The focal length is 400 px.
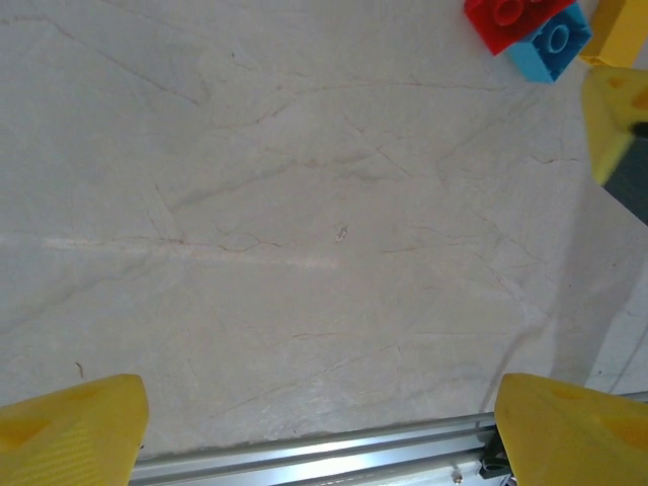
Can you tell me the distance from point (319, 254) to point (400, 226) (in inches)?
2.16

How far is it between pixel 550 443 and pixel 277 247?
0.545ft

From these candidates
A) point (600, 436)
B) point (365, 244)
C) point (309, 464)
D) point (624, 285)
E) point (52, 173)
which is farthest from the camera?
point (624, 285)

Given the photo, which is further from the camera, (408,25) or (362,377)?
(362,377)

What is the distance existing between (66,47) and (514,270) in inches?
12.20

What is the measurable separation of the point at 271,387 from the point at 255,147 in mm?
159

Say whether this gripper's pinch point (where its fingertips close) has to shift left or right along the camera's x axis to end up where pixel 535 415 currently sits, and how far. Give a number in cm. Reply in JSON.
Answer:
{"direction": "right", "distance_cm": 4.2}

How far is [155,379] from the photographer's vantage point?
228 mm

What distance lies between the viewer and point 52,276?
0.183 metres

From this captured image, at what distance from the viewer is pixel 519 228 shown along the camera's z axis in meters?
0.289

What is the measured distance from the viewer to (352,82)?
0.198 meters

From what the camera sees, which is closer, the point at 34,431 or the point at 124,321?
the point at 34,431

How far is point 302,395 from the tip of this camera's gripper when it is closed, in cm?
19.9

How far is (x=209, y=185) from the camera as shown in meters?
0.193

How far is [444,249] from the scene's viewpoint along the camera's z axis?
0.270m

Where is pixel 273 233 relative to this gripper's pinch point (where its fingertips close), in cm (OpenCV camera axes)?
(-2.5, -4.1, 12.4)

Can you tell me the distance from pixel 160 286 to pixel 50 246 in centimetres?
5.2

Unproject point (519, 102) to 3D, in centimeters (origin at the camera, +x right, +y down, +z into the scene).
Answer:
(12.3, -8.7, 24.1)

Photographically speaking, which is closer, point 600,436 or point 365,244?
point 600,436

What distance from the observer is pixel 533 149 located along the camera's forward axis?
26.1 centimetres

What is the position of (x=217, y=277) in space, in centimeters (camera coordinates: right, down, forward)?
(-5.5, 1.8, 21.6)

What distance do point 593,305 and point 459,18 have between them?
1.010ft

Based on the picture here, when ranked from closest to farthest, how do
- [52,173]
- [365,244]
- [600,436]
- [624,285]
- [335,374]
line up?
1. [600,436]
2. [52,173]
3. [365,244]
4. [335,374]
5. [624,285]

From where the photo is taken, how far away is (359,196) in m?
0.227

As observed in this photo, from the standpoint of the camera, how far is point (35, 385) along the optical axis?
0.202 m

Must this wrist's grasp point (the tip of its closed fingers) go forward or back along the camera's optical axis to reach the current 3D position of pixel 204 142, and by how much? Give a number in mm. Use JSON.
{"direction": "forward", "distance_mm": 91}

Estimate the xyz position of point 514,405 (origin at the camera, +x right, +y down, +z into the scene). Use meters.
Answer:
(0.042, 0.035, 0.085)
